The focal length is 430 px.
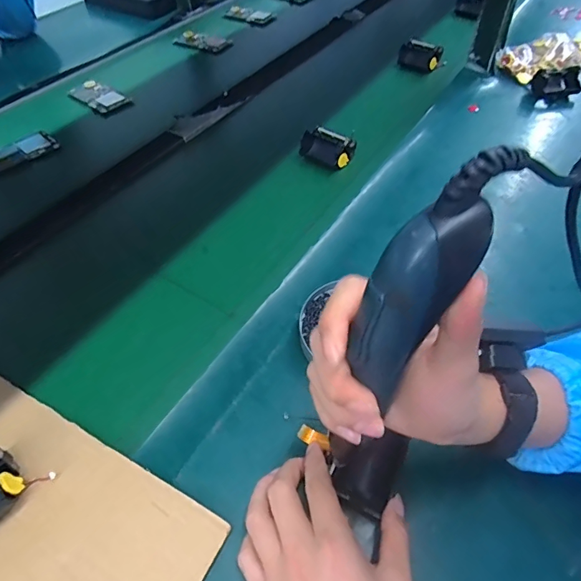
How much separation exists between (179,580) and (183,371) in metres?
0.18

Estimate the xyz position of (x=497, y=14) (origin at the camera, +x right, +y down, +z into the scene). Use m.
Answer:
(0.354, -0.474, 0.741)

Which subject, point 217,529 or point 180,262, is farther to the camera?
point 180,262

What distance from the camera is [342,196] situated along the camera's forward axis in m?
0.57

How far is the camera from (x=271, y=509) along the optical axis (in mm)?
303

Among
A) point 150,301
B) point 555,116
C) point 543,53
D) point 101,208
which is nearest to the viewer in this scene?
point 150,301

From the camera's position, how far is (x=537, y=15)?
1.01 m

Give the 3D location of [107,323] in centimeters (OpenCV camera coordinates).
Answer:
(-19.3, 3.5, 45.6)

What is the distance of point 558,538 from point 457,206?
0.30 m

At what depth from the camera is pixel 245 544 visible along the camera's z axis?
309 mm

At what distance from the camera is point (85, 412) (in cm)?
39.4

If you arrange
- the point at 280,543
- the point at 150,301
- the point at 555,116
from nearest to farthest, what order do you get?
the point at 280,543 < the point at 150,301 < the point at 555,116

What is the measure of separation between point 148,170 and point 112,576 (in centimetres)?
51.8

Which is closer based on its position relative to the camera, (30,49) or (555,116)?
(555,116)

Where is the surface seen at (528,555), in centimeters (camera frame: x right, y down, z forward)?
(17.9, 19.9, 32.5)

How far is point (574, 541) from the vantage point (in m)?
0.33

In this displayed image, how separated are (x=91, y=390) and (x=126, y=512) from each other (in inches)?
4.86

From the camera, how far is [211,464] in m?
0.36

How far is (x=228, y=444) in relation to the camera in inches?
14.68

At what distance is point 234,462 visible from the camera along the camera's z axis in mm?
362

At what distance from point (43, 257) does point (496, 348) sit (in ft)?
1.57

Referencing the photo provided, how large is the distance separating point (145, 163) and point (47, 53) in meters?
0.66
